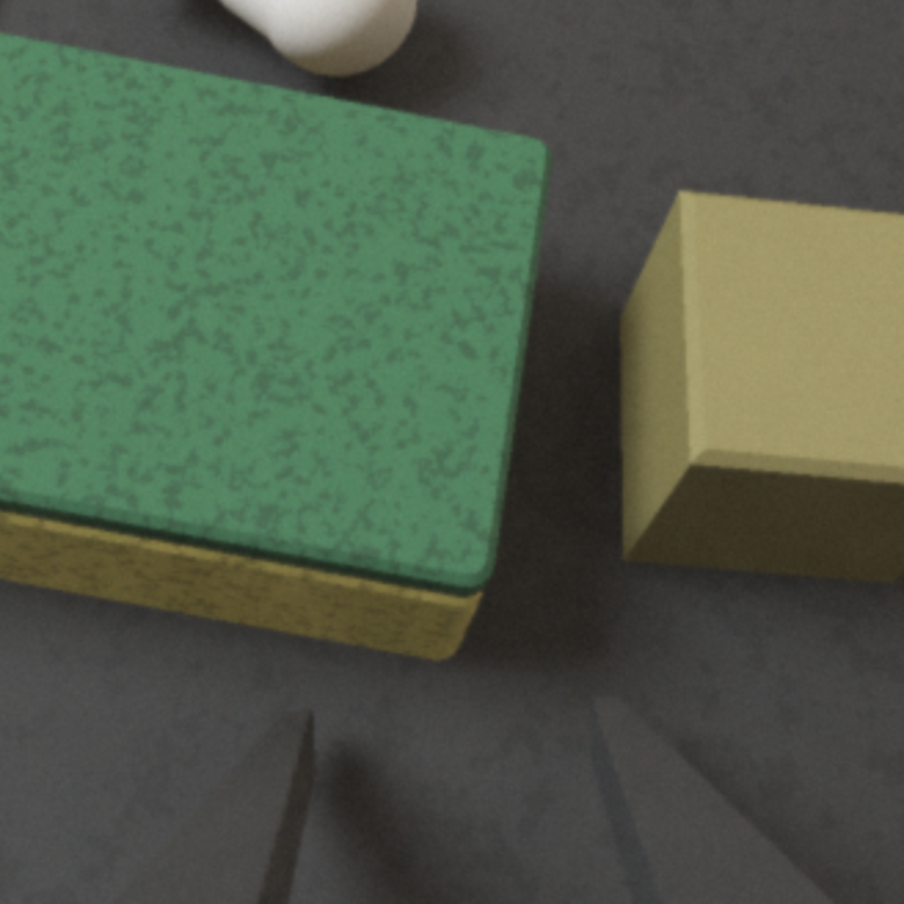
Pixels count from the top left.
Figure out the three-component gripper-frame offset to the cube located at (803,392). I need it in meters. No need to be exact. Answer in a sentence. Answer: To land the fingertips on the cube located at (803,392), translate the gripper 0.04 m right, 0.04 m up and 0.00 m back.
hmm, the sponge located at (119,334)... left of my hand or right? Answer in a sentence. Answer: Measured against the claw, the sponge located at (119,334) lies left.
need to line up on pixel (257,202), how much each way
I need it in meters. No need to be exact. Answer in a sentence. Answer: For a straight-on approach to pixel (257,202), shift the end effector 0.02 m left and 0.06 m up.
